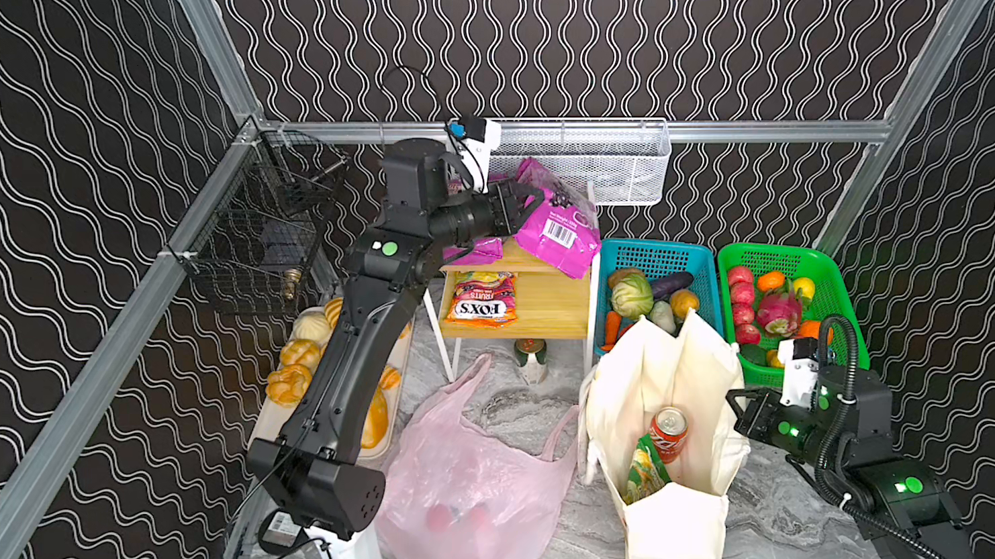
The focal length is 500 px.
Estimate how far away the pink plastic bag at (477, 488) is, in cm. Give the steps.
True size ≈ 29.9 cm
Edge pixels: (402, 445), (552, 530)
Size in pixels = √((552 − 402)² + (530 − 445)²) = 172 px
Depth = focal length × true size / size in pixels = 500 × 29.9 / 172 = 86.9 cm
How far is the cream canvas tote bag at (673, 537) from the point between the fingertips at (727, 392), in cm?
21.7
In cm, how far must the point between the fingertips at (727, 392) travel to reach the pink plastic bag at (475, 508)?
47.1
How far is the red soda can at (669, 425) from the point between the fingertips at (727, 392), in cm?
15.8
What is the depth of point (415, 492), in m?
0.877
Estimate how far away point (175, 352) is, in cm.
74.4
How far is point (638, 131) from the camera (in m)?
0.928
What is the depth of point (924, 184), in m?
0.886
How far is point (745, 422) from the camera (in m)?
0.630
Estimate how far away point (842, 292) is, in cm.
108.8
